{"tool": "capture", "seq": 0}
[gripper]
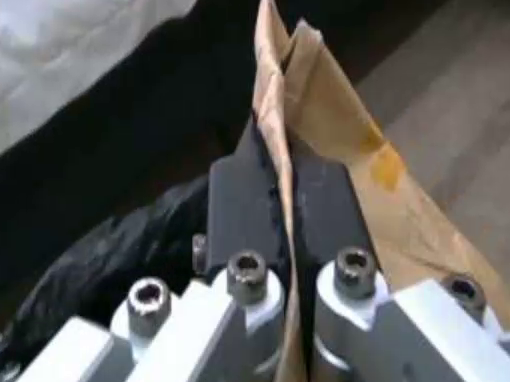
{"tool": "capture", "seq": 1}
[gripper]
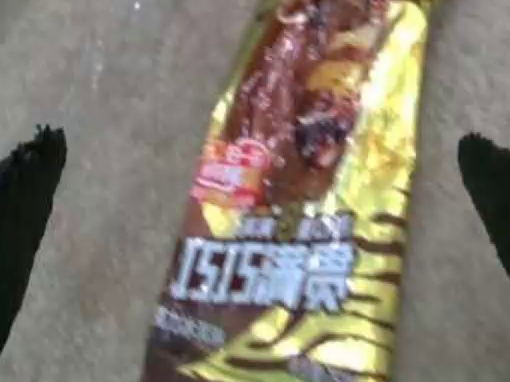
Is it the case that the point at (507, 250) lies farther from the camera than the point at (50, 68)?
No
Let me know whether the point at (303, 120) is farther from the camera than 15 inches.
No
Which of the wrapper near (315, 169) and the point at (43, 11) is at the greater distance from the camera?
The point at (43, 11) is the more distant one.
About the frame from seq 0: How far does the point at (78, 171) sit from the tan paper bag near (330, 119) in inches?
Somewhere around 20.3 inches.
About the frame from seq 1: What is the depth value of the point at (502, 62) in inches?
That's 6.6 inches.
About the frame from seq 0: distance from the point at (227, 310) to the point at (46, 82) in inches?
It comes to 19.6 inches.
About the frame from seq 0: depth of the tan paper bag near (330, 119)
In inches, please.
Around 6.1 inches.
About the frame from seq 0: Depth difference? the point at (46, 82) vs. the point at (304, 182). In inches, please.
I'd say 15.6 inches.
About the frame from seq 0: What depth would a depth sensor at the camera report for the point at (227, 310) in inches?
Roughly 3.2 inches.
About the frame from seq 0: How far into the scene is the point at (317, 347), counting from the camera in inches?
Close to 3.8 inches.
